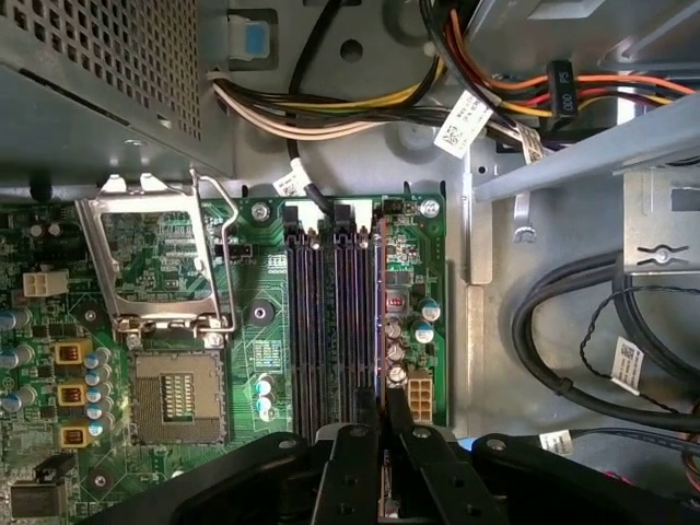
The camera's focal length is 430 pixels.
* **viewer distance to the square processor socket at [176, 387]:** 18.9 centimetres
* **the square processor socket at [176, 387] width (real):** 4.0 centimetres
